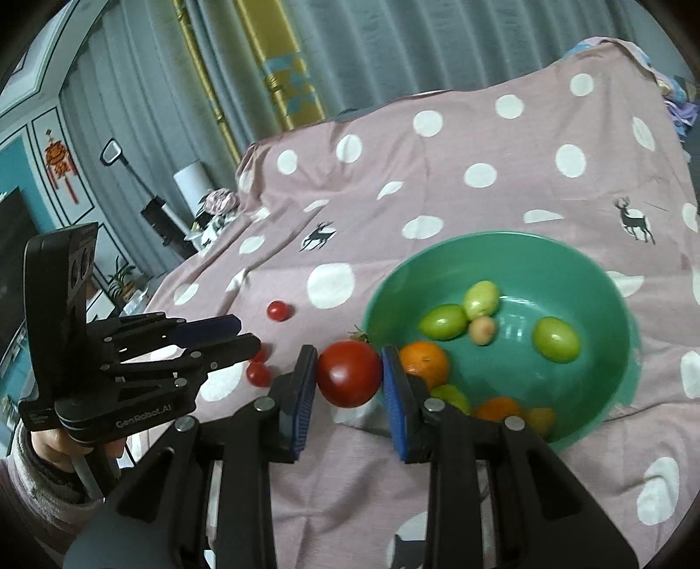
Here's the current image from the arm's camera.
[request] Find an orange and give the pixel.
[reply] (423, 364)
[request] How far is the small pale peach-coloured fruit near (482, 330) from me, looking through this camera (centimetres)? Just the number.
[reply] 21.9
